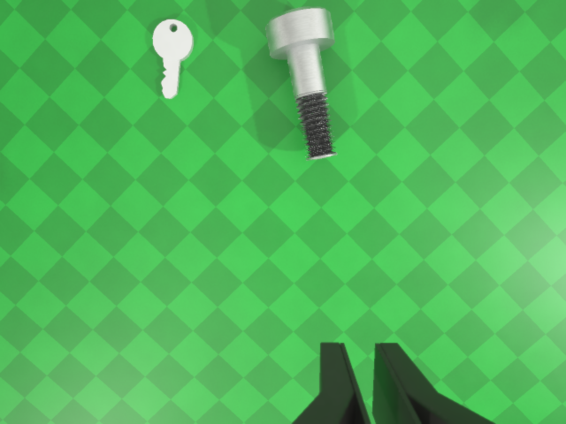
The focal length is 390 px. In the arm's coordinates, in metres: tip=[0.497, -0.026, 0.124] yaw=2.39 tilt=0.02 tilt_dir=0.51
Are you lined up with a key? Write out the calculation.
Key: at (172, 52)
Spot straight below the gripper: (319, 258)
Gap right in the picture: about -0.075 m
Gap up in the picture: about 0.105 m
Picture right, in the arm's axes = (cos(yaw), sin(yaw)) = (cos(2.39), sin(2.39)) = (-0.731, 0.683)
Picture up, in the arm's axes = (-sin(yaw), cos(yaw)) = (-0.683, -0.731)
Move = gap right * picture right + gap up * picture up = -0.075 * (-0.731, 0.683) + 0.105 * (-0.683, -0.731) = (-0.017, -0.128) m
New position = tip + move = (0.497, -0.026) + (-0.017, -0.128) = (0.480, -0.154) m
Distance to move = sqrt((-0.017)^2 + (-0.128)^2) = 0.129 m
Lined up (within 0.02 m)? 0.129 >= 0.02, so no
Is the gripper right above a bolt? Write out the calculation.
Bolt: at (306, 69)
Spot straight below the gripper: (319, 258)
Gap right in the picture: about -0.010 m
Gap up in the picture: about 0.094 m
Picture right, in the arm's axes = (cos(yaw), sin(yaw)) = (cos(2.39), sin(2.39)) = (-0.731, 0.683)
Picture up, in the arm's axes = (-sin(yaw), cos(yaw)) = (-0.683, -0.731)
Move = gap right * picture right + gap up * picture up = -0.010 * (-0.731, 0.683) + 0.094 * (-0.683, -0.731) = (-0.057, -0.076) m
New position = tip + move = (0.497, -0.026) + (-0.057, -0.076) = (0.440, -0.102) m
Distance to move = sqrt((-0.057)^2 + (-0.076)^2) = 0.095 m
Lined up (within 0.02 m)? 0.095 >= 0.02, so no
